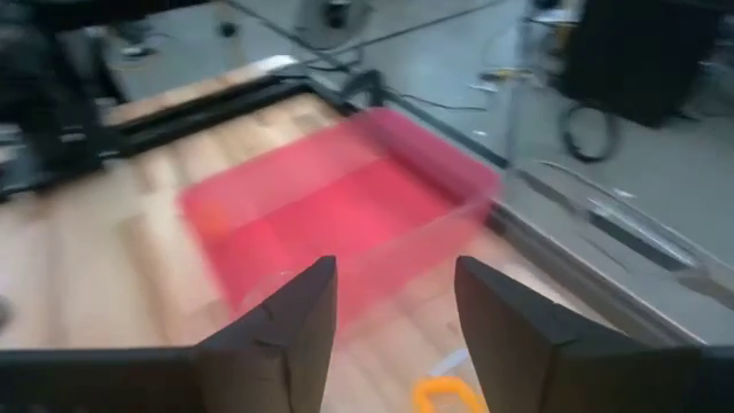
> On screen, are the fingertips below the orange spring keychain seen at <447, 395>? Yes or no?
No.
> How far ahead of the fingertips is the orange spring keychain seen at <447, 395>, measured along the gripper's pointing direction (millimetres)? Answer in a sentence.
In the gripper's forward direction, the gap from the tips to the orange spring keychain seen at <447, 395> measures 105 millimetres.
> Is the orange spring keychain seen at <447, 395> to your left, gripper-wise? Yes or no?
No
